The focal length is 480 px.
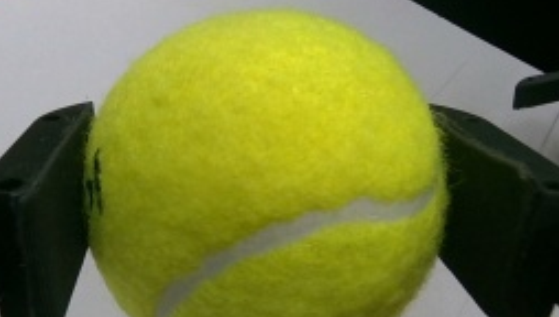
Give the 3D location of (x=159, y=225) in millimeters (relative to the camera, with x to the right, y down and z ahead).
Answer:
(-16, 9, 60)

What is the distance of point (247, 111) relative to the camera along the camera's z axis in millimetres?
60

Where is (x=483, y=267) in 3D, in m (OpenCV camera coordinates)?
(0.035, 0.019, 0.087)

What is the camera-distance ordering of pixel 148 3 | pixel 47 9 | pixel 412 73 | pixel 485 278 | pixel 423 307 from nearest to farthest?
pixel 485 278 → pixel 423 307 → pixel 47 9 → pixel 148 3 → pixel 412 73

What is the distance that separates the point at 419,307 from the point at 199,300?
242mm

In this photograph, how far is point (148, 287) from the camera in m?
0.065

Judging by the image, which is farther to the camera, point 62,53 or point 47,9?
point 47,9

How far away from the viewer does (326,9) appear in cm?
48.2

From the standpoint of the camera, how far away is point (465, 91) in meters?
0.453

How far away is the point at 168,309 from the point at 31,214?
25 mm

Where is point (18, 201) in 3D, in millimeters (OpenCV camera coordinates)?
(-38, 6, 65)

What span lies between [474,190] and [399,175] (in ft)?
0.103

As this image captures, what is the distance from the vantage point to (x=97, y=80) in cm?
32.3

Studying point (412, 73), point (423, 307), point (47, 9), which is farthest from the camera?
point (412, 73)

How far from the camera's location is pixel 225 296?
61 millimetres

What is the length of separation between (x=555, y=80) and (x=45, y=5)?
1.274 ft

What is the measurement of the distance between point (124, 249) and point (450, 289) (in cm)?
26.8

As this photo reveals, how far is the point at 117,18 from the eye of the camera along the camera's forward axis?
37.7cm

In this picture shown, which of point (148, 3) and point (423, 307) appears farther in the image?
point (148, 3)

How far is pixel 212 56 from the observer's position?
65 mm

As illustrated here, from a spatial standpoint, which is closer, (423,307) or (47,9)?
(423,307)

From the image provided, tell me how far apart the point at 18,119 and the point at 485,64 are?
427 mm

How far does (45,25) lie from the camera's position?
1.137ft
